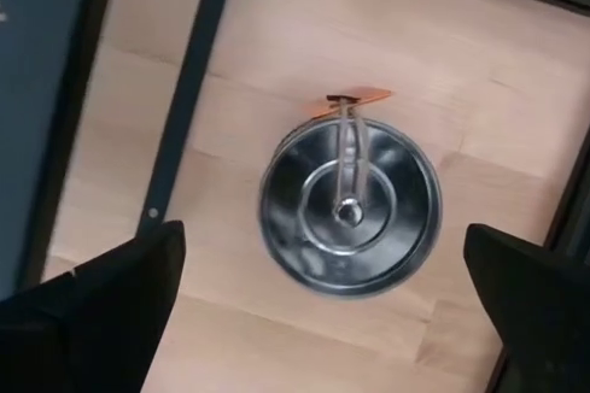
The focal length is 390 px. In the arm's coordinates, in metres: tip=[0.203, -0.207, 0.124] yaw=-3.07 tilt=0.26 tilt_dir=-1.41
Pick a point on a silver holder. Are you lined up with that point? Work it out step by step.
Silver holder: at (350, 210)
Spot straight below the gripper: (321, 206)
Error right in the image ≈ 0.012 m
Error up in the image ≈ -0.001 m
Image right, in the arm's axes = (cos(yaw), sin(yaw)) = (cos(-3.07), sin(-3.07)) = (-0.997, -0.072)
Image up, in the arm's axes = (-sin(yaw), cos(yaw)) = (0.072, -0.997)
Move = error right × image right + error up × image up = 0.012 × (-0.997, -0.072) + (-0.001) × (0.072, -0.997) = (-0.012, 0.000) m
Goal = tip + move = (0.203, -0.207) + (-0.012, 0.000) = (0.191, -0.207) m
Length of the move = √((-0.012)² + 0.000²) = 0.012 m
Lined up (within 0.02 m)? 0.012 < 0.02, so yes
